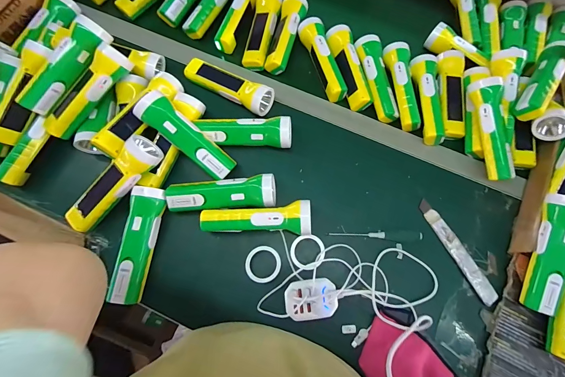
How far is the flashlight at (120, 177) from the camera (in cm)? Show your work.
Opposite edges: (69, 226), (153, 142)
Actual span across the view ≈ 18.2 cm
Span in the image = √((153 - 69)² + (226 - 142)²) = 119 px
Focal length ≈ 290 px
Depth = focal length · actual span / span in the image = 290 · 18.2 / 119 = 44.4 cm
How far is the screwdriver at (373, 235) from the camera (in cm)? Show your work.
Opposite edges: (328, 236), (423, 236)
Actual span across the view ≈ 15.2 cm
Span in the image = 423 - 328 = 95 px
Depth = focal length · actual span / span in the image = 290 · 15.2 / 95 = 46.4 cm
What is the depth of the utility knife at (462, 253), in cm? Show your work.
Opposite edges: (422, 199), (494, 304)
Actual span across the view ≈ 20.1 cm
Span in the image = √((494 - 422)² + (304 - 199)²) = 127 px
Depth = focal length · actual span / span in the image = 290 · 20.1 / 127 = 45.9 cm
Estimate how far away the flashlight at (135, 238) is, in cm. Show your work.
Opposite edges: (152, 187), (124, 305)
Actual span across the view ≈ 18.1 cm
Span in the image = √((152 - 124)² + (305 - 187)²) = 121 px
Depth = focal length · actual span / span in the image = 290 · 18.1 / 121 = 43.4 cm
